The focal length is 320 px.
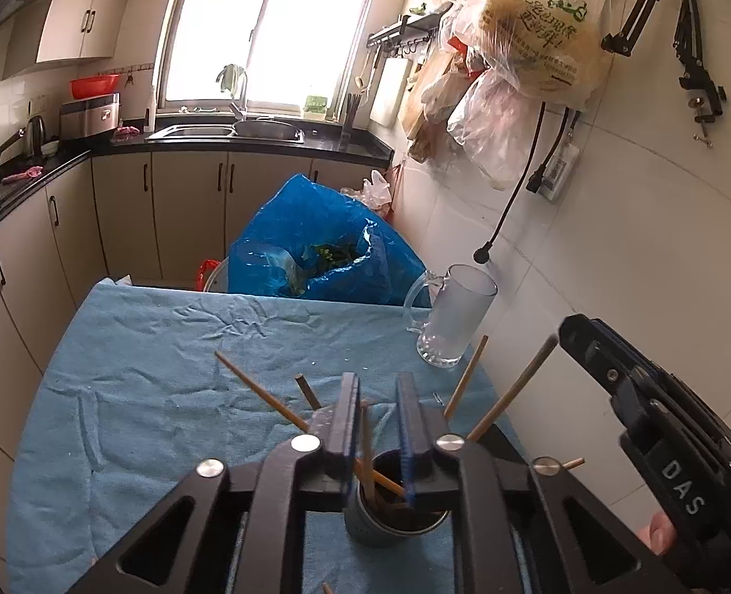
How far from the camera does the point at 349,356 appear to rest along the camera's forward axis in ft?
1.533

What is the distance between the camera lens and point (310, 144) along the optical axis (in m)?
1.283

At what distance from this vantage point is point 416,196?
105.7 centimetres

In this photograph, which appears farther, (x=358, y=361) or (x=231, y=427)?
(x=358, y=361)

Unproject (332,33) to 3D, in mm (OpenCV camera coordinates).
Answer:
(-211, -1530, 1340)

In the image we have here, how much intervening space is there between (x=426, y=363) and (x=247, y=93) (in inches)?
72.37

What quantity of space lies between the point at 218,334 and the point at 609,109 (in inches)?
28.82

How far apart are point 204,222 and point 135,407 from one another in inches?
47.45

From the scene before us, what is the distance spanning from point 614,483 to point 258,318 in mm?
632

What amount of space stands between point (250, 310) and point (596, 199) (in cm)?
60.2

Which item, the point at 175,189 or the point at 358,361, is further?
the point at 175,189

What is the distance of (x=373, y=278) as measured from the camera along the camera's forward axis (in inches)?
24.90

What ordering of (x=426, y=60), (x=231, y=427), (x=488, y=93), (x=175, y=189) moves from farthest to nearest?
(x=175, y=189), (x=426, y=60), (x=488, y=93), (x=231, y=427)

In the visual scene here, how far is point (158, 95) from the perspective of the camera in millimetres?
1304

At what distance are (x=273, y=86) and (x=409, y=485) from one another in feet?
6.583

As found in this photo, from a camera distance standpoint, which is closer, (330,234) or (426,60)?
(330,234)

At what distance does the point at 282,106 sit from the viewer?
1582 mm

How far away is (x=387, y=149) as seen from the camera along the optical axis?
4.373 feet

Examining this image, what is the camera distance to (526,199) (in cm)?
55.6

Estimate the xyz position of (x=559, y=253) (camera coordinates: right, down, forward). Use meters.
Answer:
(0.346, -0.079, 0.482)

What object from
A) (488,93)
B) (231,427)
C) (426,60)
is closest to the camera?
(231,427)

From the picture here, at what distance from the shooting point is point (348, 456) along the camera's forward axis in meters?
0.075

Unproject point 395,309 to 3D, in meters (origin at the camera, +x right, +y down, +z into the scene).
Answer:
(0.057, 0.022, 0.585)
